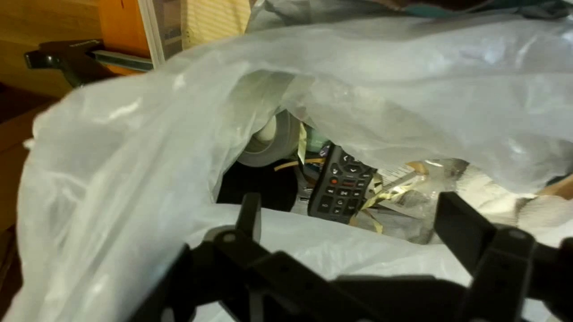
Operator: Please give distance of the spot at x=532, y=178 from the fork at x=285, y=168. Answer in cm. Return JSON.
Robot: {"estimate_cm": null}
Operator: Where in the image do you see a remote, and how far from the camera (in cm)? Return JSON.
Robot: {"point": [340, 188], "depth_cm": 29.5}
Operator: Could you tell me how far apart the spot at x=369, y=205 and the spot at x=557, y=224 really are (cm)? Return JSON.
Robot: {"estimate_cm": 14.2}
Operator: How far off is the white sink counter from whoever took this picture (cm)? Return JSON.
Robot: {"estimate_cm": null}
